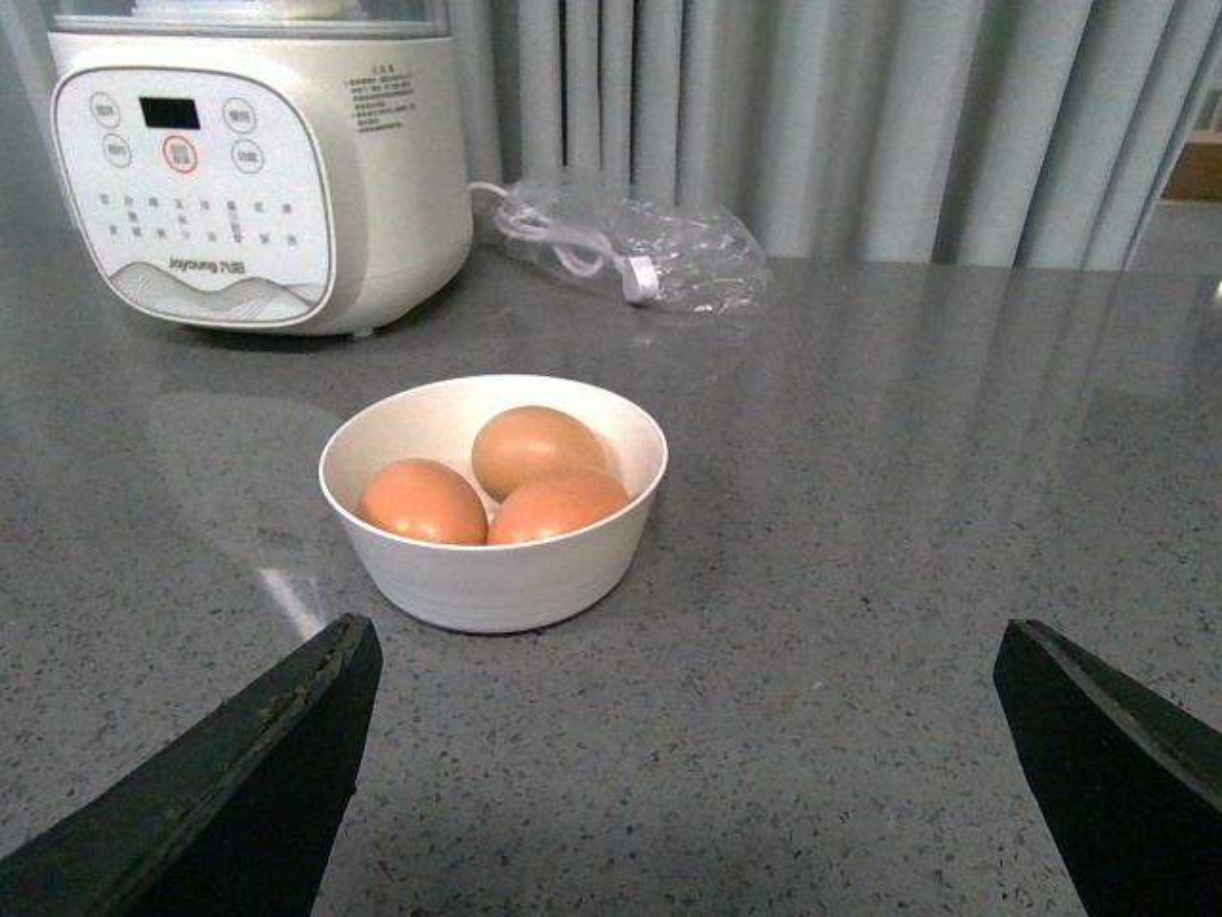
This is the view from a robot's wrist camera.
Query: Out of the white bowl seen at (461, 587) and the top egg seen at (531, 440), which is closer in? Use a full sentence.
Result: For the white bowl seen at (461, 587) versus the top egg seen at (531, 440), closer to the camera is the white bowl.
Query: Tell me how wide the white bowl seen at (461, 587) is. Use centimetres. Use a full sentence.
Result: A gripper closing on the white bowl seen at (461, 587) needs an opening of about 10.3 centimetres.
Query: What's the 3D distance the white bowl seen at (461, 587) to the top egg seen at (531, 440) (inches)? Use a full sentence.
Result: The Euclidean distance from the white bowl seen at (461, 587) to the top egg seen at (531, 440) measures 2.9 inches.
